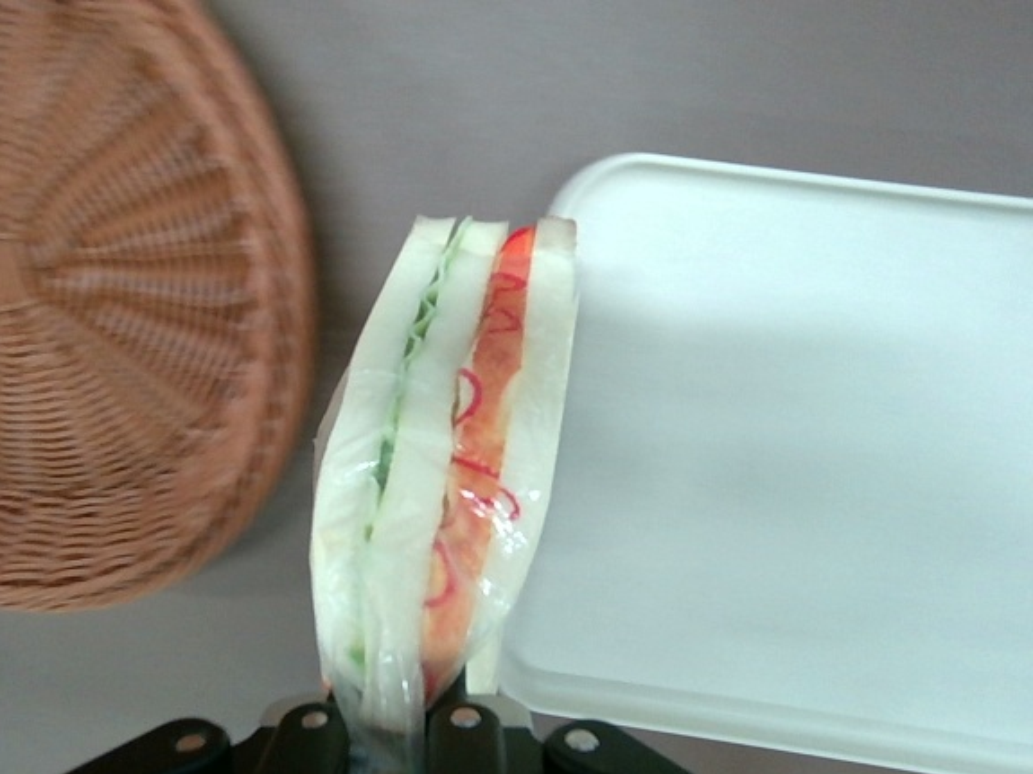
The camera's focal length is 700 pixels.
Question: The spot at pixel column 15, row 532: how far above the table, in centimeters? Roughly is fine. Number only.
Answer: 3

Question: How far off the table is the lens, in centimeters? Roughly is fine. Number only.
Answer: 30

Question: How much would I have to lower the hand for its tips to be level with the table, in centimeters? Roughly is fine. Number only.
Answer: 17

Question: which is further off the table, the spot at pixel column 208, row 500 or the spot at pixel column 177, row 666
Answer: spot at pixel column 208, row 500

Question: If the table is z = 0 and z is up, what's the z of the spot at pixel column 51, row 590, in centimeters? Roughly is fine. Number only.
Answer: 5

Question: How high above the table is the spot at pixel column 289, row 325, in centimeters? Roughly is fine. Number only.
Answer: 5

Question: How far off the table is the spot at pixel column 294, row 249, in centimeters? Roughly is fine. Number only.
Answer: 6

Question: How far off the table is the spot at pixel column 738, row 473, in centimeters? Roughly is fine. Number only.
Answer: 0

